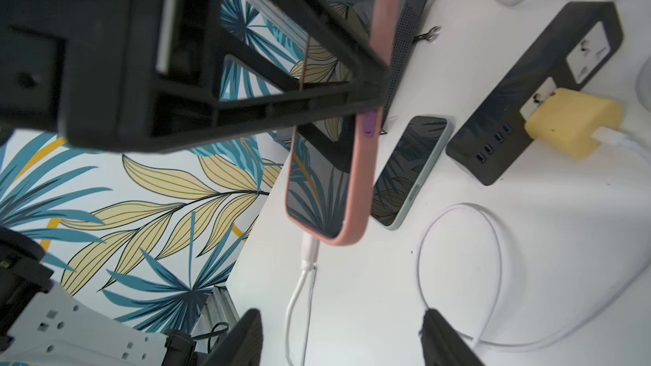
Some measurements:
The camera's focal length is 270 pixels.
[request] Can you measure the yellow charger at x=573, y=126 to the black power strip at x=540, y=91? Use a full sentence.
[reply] The straight-line distance between the yellow charger and the black power strip is 38 mm.
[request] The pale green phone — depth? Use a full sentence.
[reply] The pale green phone is at a depth of 334 mm.
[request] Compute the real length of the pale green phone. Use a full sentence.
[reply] The length of the pale green phone is about 147 mm.
